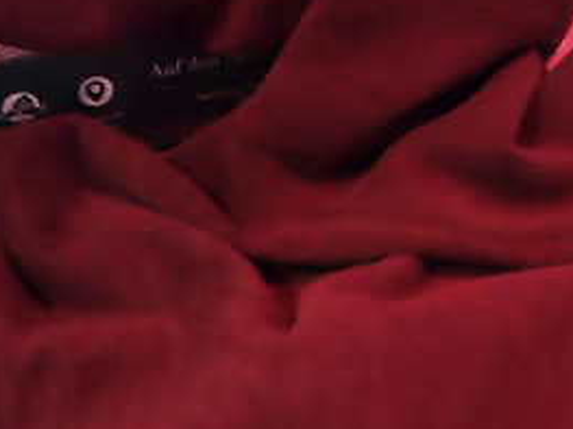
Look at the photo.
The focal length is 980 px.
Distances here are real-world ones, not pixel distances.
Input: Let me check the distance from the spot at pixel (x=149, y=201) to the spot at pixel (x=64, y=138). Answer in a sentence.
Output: I'd say 3.5 cm.
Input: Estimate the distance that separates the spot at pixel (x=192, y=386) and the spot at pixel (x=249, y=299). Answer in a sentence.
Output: My estimate is 3.6 cm.
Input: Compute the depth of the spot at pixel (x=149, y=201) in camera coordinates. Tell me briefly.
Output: Roughly 35.8 cm from the viewpoint.
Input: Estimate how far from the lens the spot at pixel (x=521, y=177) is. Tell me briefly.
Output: Estimated at 37.1 cm.
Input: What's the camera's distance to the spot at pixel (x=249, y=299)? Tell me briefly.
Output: About 33.2 cm from the camera.
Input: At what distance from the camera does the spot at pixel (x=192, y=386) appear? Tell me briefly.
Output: Looks like 31.7 cm.
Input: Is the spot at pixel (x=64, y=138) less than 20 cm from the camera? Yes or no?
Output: No
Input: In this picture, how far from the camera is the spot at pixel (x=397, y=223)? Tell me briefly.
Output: Around 36.0 cm.
